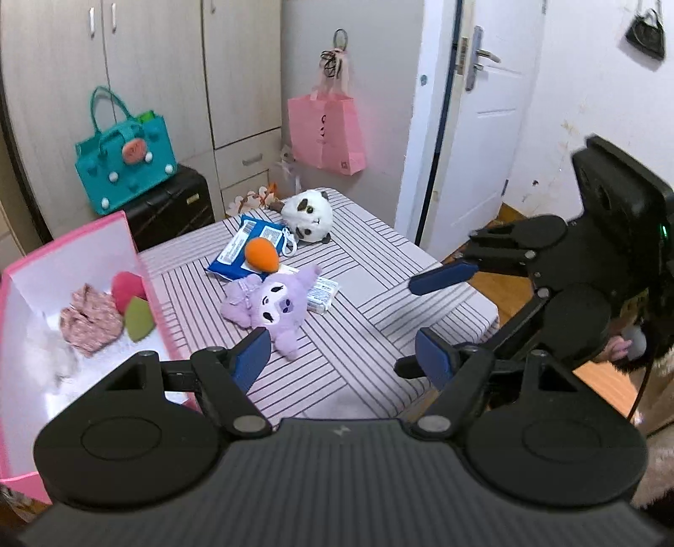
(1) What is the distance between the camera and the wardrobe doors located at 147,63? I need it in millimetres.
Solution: 698mm, roughly.
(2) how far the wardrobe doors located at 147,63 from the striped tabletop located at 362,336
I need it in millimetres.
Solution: Around 1000mm.
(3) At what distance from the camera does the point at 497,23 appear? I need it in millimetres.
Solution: Roughly 723mm.
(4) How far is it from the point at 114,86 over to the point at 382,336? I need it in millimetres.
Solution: 997mm or so.
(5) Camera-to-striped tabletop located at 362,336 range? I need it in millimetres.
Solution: Around 341mm.
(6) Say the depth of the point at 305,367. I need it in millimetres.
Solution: Its depth is about 308mm.
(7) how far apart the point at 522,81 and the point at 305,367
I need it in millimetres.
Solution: It comes to 1452mm.
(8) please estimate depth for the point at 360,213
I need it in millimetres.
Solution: I'd say 529mm.
